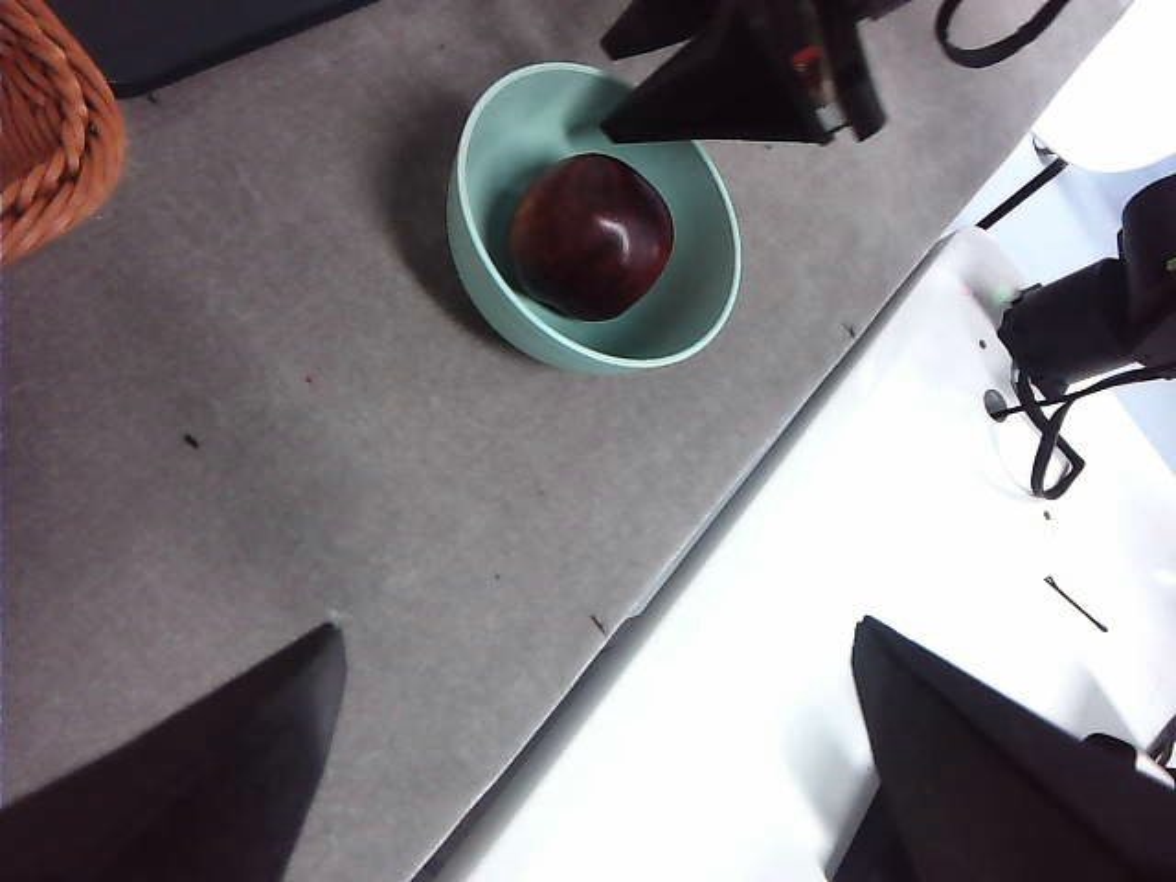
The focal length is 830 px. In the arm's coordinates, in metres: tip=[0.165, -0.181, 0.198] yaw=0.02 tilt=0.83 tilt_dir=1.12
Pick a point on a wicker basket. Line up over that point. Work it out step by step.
Wicker basket: at (46, 129)
Going straight down, the gripper lands at: (361, 708)
Error right in the image ≈ -0.108 m
Error up in the image ≈ 0.138 m
Image right, in the arm's axes = (cos(yaw), sin(yaw)) = (cos(0.02), sin(0.02)) = (1.000, 0.020)
Image up, in the arm's axes = (-sin(yaw), cos(yaw)) = (-0.020, 1.000)
Move = error right × image right + error up × image up = -0.108 × (1.000, 0.020) + 0.138 × (-0.020, 1.000) = (-0.111, 0.136) m
Target = tip + move = (0.165, -0.181) + (-0.111, 0.136) = (0.054, -0.045) m
Length of the move = √((-0.111)² + 0.136²) = 0.176 m
Lined up before the move (within 0.02 m)? 0.176 ≥ 0.02, so no
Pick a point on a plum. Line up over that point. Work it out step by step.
Plum: at (588, 232)
Going straight down, the gripper lands at: (361, 708)
Error right in the image ≈ 0.053 m
Error up in the image ≈ 0.162 m
Image right, in the arm's axes = (cos(yaw), sin(yaw)) = (cos(0.02), sin(0.02)) = (1.000, 0.020)
Image up, in the arm's axes = (-sin(yaw), cos(yaw)) = (-0.020, 1.000)
Move = error right × image right + error up × image up = 0.053 × (1.000, 0.020) + 0.162 × (-0.020, 1.000) = (0.050, 0.163) m
Target = tip + move = (0.165, -0.181) + (0.050, 0.163) = (0.215, -0.018) m
Length of the move = √(0.050² + 0.163²) = 0.170 m
Lined up before the move (within 0.02 m)? 0.170 ≥ 0.02, so no
